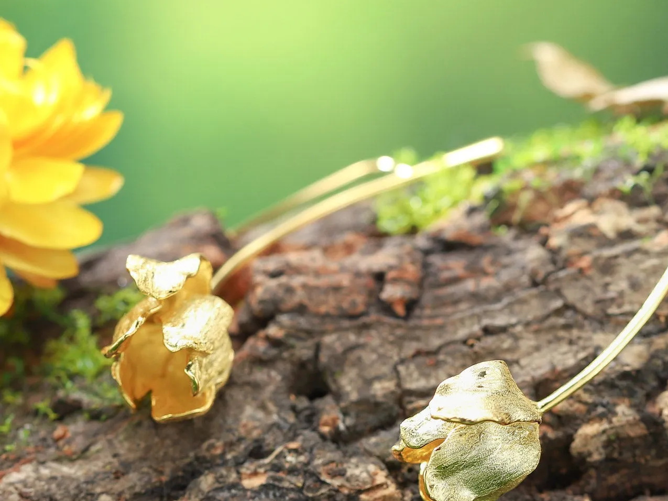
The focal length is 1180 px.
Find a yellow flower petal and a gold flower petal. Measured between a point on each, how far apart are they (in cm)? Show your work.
Yellow flower petal: at (82, 138), depth: about 11.9 cm
Gold flower petal: at (482, 461), depth: about 9.6 cm
Difference in the image plane: about 4.9 cm
Depth difference = 11.9 - 9.6 = 2.3 cm
Distance = sqrt(difference in the image plane^2 + depth difference^2) = sqrt(4.9^2 + 2.3^2) = 5.4 cm
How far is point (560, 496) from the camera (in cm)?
10.5
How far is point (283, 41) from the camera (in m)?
0.16
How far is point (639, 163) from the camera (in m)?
0.13
